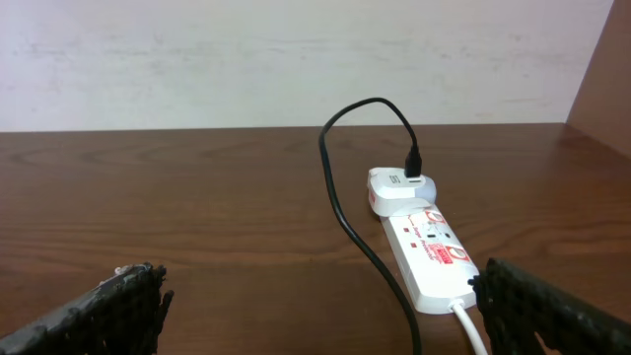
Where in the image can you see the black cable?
(337, 206)

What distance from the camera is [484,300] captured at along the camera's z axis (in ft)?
0.299

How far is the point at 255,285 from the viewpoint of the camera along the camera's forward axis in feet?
0.984

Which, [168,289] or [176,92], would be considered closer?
[168,289]

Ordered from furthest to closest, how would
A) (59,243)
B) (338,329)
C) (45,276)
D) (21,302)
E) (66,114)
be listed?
(66,114), (59,243), (45,276), (21,302), (338,329)

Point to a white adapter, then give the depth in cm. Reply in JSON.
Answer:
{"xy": [403, 187], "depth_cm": 34.2}

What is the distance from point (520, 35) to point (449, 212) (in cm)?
39.0

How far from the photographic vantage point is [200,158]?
1.691 feet

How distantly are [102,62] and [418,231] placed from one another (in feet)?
1.880

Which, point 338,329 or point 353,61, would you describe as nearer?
point 338,329

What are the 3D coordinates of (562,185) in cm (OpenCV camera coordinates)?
(35.6, 1.4, 45.1)

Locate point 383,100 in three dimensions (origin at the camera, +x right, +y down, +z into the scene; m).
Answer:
(0.133, -0.142, 0.601)

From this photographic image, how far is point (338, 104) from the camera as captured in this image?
0.606 metres

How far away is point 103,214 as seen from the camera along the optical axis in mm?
392

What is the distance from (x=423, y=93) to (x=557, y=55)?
0.249 meters

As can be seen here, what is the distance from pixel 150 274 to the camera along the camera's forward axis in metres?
0.087

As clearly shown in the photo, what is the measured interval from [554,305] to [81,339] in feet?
0.315

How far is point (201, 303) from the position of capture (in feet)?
0.930

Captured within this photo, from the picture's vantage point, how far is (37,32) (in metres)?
0.512
